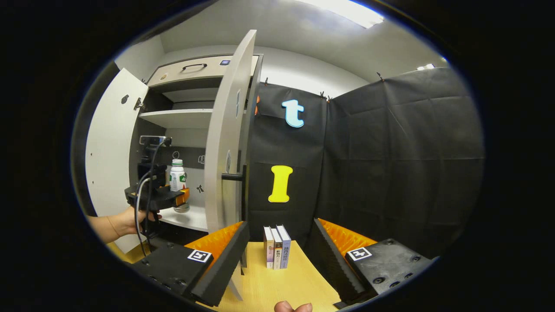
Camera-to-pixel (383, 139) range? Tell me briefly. Depth: 26.8 inches.
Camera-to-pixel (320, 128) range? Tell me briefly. Depth: 48.3 inches.
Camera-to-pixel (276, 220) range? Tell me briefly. Depth: 44.5 inches.
